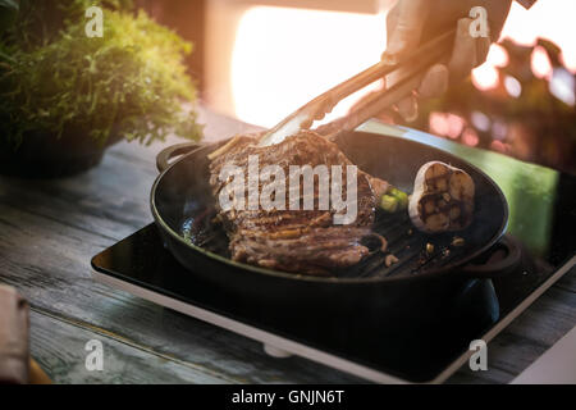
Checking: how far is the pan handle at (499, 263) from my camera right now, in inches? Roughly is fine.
I'd say 27in.
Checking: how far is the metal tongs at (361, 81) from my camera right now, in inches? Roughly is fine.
I'd say 32in.
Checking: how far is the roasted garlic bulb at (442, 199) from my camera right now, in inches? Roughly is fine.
I'd say 31in.
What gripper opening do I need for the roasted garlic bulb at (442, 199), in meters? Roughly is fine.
I'd estimate 0.06m.
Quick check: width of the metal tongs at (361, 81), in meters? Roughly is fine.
Around 0.04m across.
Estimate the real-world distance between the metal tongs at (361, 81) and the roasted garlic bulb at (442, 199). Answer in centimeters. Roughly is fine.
I get 12cm.
